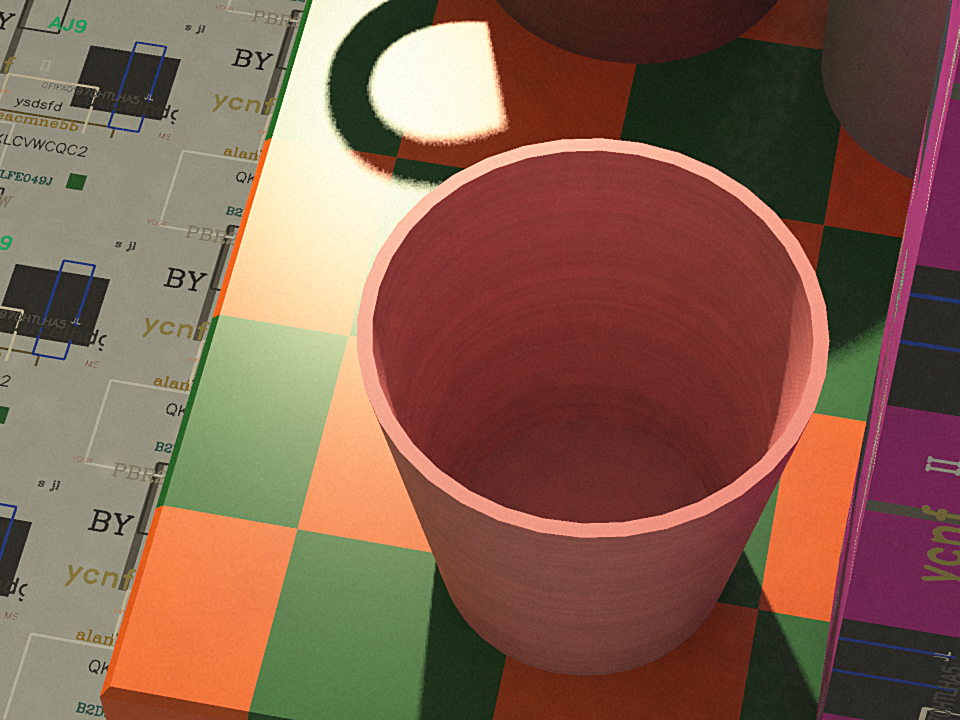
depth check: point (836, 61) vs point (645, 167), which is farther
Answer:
Point (836, 61).
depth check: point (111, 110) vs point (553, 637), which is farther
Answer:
Point (111, 110).
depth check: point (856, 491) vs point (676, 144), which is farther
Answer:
Point (676, 144).
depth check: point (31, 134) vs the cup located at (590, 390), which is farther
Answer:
Point (31, 134).
